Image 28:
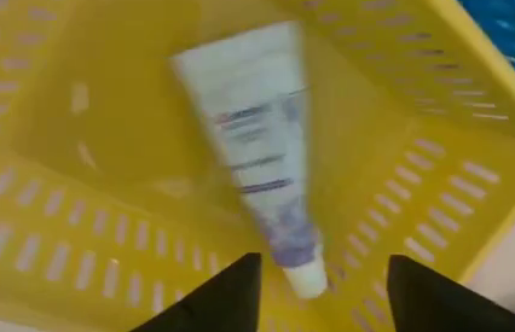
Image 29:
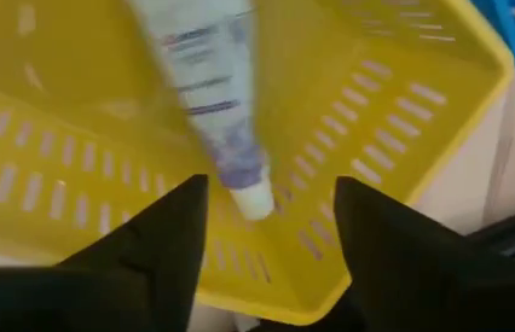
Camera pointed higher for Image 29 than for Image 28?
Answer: no
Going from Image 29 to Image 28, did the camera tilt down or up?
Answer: up
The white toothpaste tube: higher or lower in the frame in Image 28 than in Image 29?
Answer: lower
